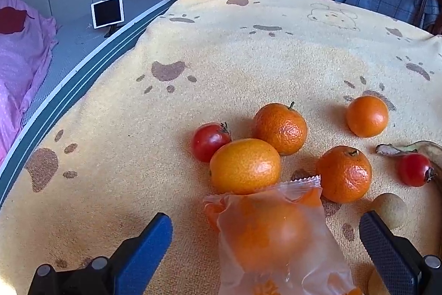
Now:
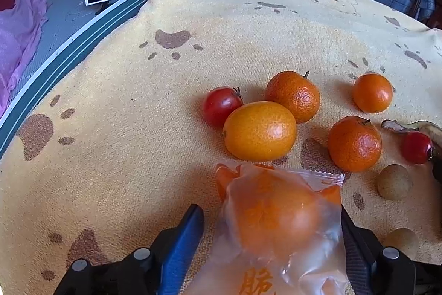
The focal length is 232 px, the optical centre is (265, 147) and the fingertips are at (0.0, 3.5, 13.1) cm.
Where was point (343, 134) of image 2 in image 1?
[328, 167]
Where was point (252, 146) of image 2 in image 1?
[235, 185]
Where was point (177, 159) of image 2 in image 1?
[169, 194]
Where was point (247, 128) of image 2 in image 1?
[230, 167]
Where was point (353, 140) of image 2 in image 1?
[339, 173]
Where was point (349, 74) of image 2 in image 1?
[345, 95]
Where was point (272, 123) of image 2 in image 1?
[253, 162]
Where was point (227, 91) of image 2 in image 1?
[213, 128]
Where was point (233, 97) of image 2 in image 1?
[219, 134]
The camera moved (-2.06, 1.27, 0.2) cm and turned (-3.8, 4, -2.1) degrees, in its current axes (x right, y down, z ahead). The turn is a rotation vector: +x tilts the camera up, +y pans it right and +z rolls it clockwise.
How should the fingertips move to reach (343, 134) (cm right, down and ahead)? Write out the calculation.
In image 1: (328, 167)
Lens distortion: small
With the camera's turn undone = (328, 167) rotated by (3.8, -4, 2.1) degrees = (310, 153)
Parallax in x = 310 - 343 = -33 px
Pixels from centre = 310 - 265 = 45 px
Depth = (focal length × move right - pixels from centre × move ahead) / parallax = (232 × (-2.06) - 45 × 0.2) / (-33) = (-477.92 - 9) / (-33) = -486.92 / (-33) = 14.8 cm
Right of the camera ≈ 5.2 cm
Down from the camera ≈ -0.9 cm
From the fingertips = (right, down, depth) - fingertips = (5.2, -0.9, 14.8) - (0.0, 3.5, 13.1) = (5.2, -4.4, 1.7) cm
Between the fingers? no
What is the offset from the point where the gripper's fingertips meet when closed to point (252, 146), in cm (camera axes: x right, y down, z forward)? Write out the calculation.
In image 1: (235, 185)
Lens distortion: small
With the camera's turn undone = (235, 185) rotated by (3.8, -4, 2.1) degrees = (218, 168)
Parallax in x = 218 - 252 = -34 px
Pixels from centre = 218 - 265 = -47 px
Depth = (focal length × move right - pixels from centre × move ahead) / parallax = (232 × (-2.06) - (-47) × 0.2) / (-34) = (-477.92 - (-9.4)) / (-34) = -468.52 / (-34) = 13.8 cm
Right of the camera = (x - centre x) × depth / focal length = (252 - 265) × 13.8 / 232 = -0.8 cm
Down from the camera = (y - centre y) × depth / focal length = (146 - 147) × 13.8 / 232 = -0.1 cm
From the fingertips = (right, down, depth) - fingertips = (-0.8, -0.1, 13.8) - (0.0, 3.5, 13.1) = (-0.8, -3.6, 0.7) cm
Between the fingers? no
